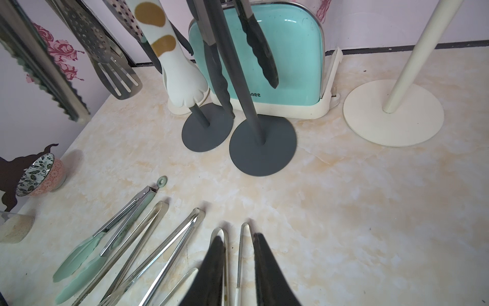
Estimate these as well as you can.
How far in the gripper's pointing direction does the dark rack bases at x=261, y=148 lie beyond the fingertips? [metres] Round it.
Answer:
0.25 m
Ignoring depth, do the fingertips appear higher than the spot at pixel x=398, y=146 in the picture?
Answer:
no
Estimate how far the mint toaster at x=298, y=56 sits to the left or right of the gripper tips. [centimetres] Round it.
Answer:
8 cm right
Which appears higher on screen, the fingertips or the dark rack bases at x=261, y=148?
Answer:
the dark rack bases at x=261, y=148
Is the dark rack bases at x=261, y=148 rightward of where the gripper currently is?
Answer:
yes
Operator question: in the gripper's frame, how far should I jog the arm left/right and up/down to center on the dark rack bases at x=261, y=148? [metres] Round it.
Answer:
0.05 m right, 0.07 m down
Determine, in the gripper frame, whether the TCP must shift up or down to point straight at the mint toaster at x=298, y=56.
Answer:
up
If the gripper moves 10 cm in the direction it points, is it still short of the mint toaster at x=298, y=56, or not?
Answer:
yes
